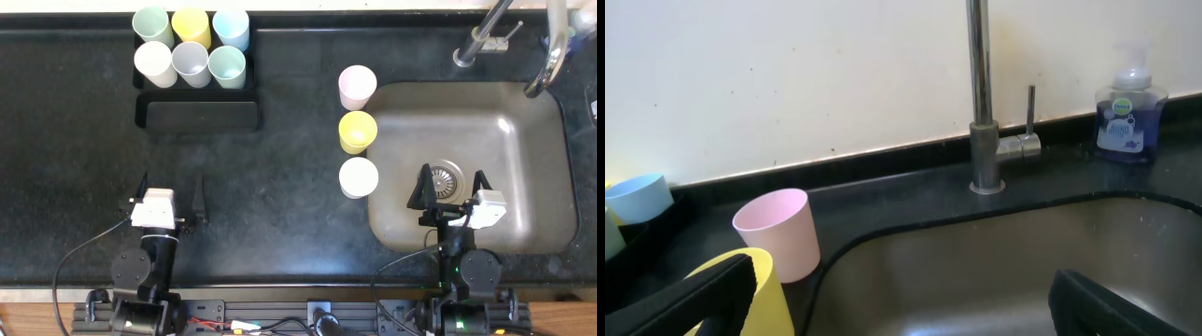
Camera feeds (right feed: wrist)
range to the tap at (980,103) from gripper tips (inches) = 12.6
the pink cup at (776,233) offset from fingertips along pointing direction (inches) = 6.0
the soap bottle at (1131,107) left/right from fingers (inches; count right as positive) = 11.4
the pink cup at (776,233) left or right of hand = left
the soap bottle at (1131,107) along-axis distance ahead of gripper (inches) = 12.5
